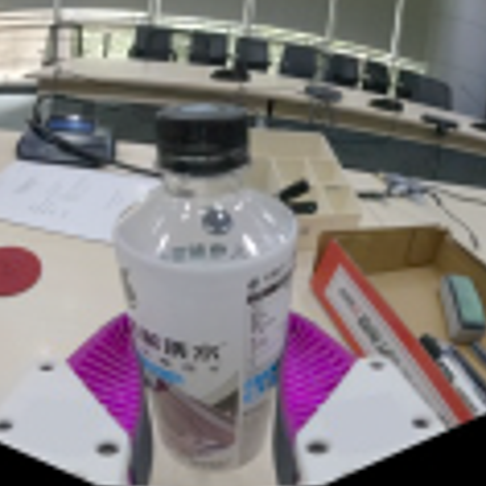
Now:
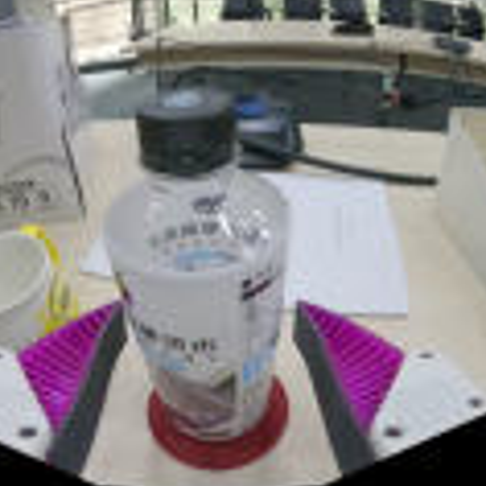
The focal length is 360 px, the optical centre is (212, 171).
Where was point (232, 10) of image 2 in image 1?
[141, 48]
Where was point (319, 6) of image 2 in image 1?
[225, 51]
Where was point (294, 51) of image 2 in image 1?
[172, 91]
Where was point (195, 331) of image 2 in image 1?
moved
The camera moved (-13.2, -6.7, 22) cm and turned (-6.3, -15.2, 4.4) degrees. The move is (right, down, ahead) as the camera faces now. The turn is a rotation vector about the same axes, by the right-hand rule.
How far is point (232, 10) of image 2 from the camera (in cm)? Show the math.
Match in image 1: (141, 48)
Lens distortion: too large to triangulate
Estimated depth ≈ 402.1 cm
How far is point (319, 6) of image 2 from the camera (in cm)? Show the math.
Match in image 1: (225, 51)
Lens distortion: too large to triangulate
Estimated depth ≈ 401.4 cm
